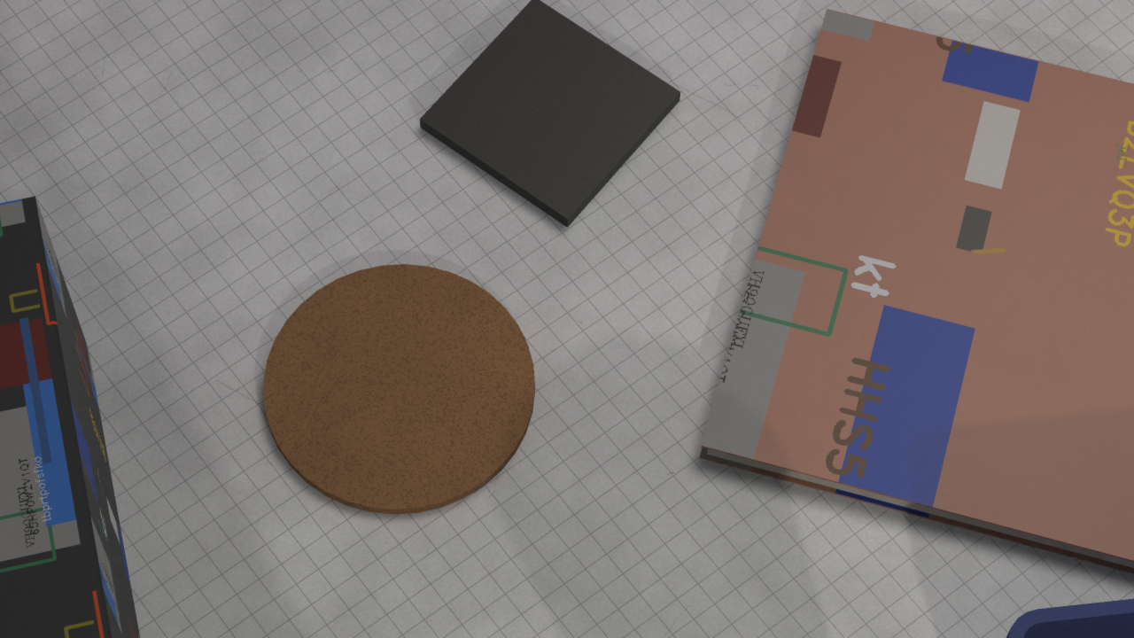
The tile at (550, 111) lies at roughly 32.9 inches from the camera.
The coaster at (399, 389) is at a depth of 31.1 inches.
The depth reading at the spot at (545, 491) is 30.7 inches.
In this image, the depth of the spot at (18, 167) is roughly 32.7 inches.
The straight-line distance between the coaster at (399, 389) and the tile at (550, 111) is 4.4 inches.
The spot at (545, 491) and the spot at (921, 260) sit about 5.7 inches from each other.
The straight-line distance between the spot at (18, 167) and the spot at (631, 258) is 8.1 inches.
